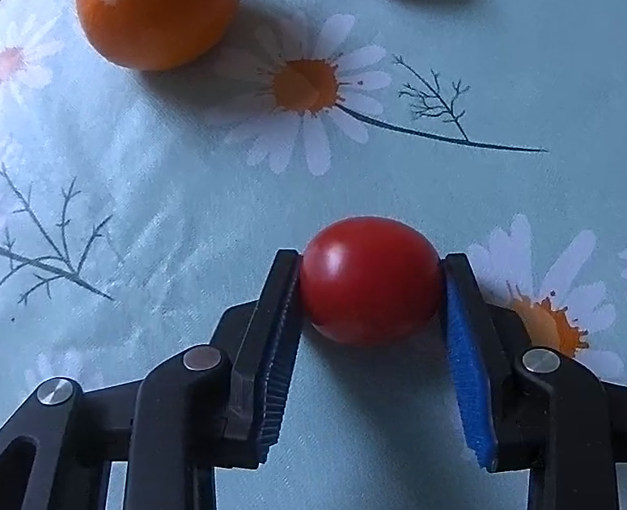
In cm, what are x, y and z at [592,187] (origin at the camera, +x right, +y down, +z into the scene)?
(8.3, -1.7, 13.1)

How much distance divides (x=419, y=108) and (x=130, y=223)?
0.095 metres

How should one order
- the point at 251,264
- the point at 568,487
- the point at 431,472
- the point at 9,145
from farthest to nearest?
1. the point at 9,145
2. the point at 251,264
3. the point at 431,472
4. the point at 568,487

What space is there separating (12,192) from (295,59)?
0.111 m

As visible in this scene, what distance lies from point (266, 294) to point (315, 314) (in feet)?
0.044

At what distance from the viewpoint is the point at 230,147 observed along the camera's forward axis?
0.484ft

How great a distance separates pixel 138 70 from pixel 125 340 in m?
0.085

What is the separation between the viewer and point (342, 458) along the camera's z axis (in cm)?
12.0

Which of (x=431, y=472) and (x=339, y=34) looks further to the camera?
(x=339, y=34)

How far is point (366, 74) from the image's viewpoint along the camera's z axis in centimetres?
15.0

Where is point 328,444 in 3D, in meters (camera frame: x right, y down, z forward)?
(0.003, 0.049, 0.121)

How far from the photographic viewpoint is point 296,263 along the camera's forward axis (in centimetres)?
11.7

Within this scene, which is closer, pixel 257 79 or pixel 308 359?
pixel 308 359

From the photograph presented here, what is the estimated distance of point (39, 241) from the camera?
146 millimetres

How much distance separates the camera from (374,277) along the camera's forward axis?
0.105m

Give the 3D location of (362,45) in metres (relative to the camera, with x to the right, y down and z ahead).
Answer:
(0.016, -0.069, 0.154)

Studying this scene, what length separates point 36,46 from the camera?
0.562ft

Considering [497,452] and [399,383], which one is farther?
[399,383]

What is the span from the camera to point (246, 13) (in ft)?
0.535

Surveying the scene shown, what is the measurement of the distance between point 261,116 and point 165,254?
0.052m

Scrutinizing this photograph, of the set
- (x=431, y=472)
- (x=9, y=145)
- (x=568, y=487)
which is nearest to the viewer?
(x=568, y=487)

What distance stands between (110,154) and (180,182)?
0.029 metres

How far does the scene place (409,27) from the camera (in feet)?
0.506
